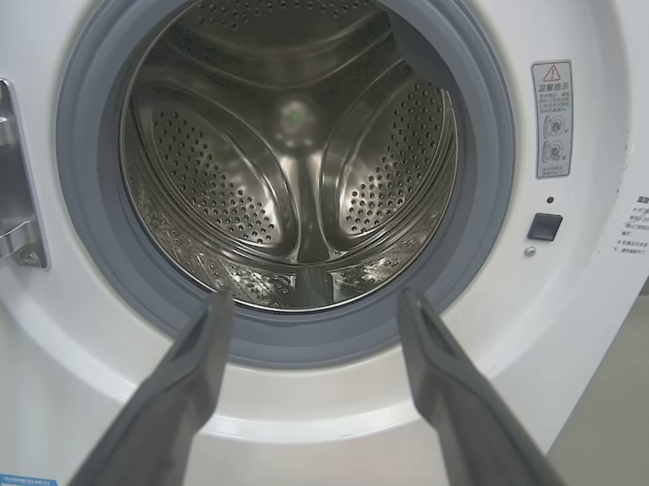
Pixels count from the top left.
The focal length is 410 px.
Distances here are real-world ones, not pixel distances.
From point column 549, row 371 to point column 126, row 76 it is 0.41 m.
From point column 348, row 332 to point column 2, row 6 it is 0.34 m.
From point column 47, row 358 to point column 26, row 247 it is 0.10 m.
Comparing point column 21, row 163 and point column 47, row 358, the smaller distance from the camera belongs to point column 21, row 163.
